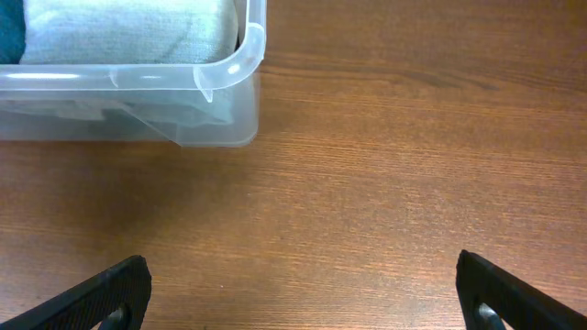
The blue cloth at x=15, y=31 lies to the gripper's left.
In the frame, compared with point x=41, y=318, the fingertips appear higher.
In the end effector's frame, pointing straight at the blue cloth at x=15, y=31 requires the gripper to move up.
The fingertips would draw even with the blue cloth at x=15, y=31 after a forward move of 14.8 centimeters.
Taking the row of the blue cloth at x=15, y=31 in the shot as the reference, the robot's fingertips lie below it.
